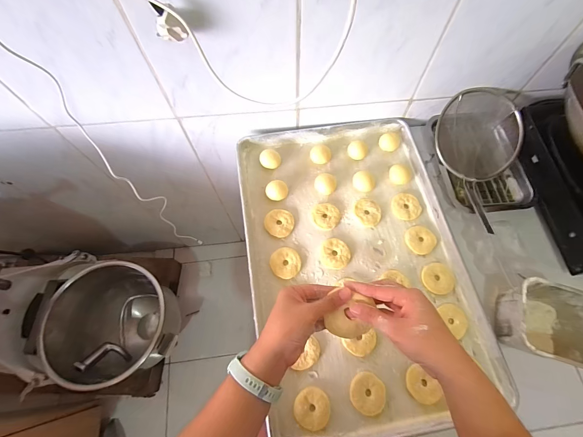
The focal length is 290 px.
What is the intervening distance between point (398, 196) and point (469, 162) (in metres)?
0.19

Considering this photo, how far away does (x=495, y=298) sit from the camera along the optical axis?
535 millimetres

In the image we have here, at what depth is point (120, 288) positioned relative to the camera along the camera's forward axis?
3.418 ft

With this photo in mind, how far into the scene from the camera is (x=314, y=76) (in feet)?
1.78

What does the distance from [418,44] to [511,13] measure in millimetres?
151

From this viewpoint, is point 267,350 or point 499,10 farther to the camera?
point 499,10

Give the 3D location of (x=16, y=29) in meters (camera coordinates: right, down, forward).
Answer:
(-0.383, -0.264, 0.417)

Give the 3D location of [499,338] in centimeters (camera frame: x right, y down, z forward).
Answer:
(36.4, 21.1, 49.5)

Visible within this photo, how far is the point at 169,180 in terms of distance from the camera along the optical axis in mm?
807

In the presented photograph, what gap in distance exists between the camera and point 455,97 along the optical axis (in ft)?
2.01

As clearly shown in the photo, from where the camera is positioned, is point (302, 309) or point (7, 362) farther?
point (7, 362)

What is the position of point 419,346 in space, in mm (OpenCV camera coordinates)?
(132, 132, 293)

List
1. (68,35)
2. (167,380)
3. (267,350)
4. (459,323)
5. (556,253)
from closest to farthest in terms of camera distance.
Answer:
(267,350) → (68,35) → (459,323) → (556,253) → (167,380)

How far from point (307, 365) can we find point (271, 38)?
1.784 ft

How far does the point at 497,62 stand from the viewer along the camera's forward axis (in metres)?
0.56

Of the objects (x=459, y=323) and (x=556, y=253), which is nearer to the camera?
(x=459, y=323)

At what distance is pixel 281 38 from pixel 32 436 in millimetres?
1093

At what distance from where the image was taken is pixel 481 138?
66.4cm

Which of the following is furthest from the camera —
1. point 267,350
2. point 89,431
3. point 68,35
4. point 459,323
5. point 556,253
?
point 89,431

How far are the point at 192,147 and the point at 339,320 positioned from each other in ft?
1.77

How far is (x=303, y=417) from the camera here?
45.5 centimetres

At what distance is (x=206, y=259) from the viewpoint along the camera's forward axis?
128.8 centimetres

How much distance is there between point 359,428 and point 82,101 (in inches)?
29.30
